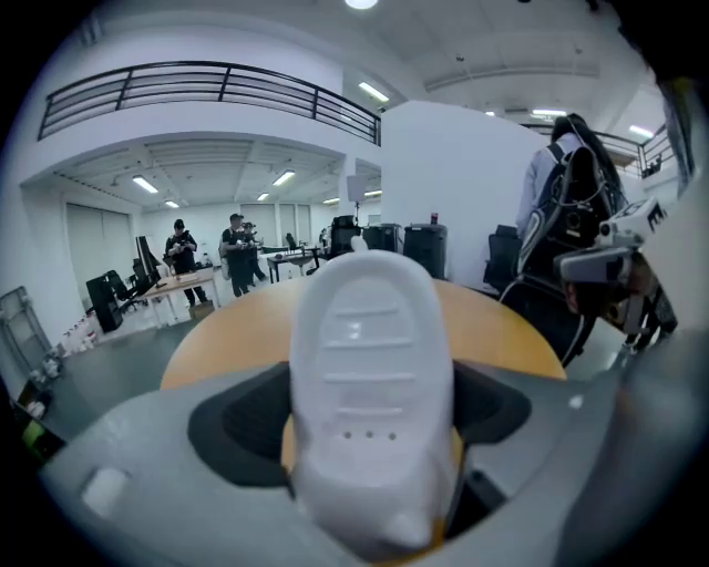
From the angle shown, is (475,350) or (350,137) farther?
(350,137)

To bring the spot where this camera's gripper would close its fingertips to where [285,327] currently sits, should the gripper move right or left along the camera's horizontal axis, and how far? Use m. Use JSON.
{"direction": "left", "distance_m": 0.203}

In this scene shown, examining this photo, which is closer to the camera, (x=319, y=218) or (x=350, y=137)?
(x=350, y=137)

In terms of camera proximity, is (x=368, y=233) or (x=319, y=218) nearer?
(x=368, y=233)

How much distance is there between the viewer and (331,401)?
0.214 ft

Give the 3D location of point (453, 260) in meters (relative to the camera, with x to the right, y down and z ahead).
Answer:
(1.439, -0.338, 2.378)

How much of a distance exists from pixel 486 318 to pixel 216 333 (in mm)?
759

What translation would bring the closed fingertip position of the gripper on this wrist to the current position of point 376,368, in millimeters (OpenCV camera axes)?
(-1, -17, -44)

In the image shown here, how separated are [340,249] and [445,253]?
146.4 cm

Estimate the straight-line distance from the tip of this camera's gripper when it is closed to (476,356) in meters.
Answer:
0.312

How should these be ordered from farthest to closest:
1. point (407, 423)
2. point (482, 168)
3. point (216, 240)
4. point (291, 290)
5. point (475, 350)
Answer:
point (216, 240) > point (482, 168) > point (291, 290) > point (475, 350) > point (407, 423)

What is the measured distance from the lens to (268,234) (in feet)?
16.227

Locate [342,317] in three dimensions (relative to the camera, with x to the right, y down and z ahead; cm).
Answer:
(-0.7, 1.5, 7.1)

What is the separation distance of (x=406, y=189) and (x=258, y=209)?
442.9 cm

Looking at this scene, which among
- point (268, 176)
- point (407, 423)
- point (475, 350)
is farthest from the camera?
point (268, 176)

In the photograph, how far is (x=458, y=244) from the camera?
7.473 ft

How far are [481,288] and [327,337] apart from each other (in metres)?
2.751

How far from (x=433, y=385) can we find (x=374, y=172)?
168.42 inches

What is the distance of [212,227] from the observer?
388.6 cm

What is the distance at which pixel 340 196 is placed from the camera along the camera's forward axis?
2661 mm

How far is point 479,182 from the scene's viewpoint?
183.0cm

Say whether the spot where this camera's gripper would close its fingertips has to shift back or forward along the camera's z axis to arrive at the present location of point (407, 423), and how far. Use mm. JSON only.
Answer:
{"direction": "back", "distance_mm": 50}

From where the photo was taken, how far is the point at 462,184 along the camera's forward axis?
6.566ft

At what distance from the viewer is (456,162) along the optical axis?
1.949 m

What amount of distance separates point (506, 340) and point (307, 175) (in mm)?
4644

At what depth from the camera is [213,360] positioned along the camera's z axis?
26.2 cm

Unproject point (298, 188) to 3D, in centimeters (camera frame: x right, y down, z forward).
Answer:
(-178.4, -273.4, 434.4)
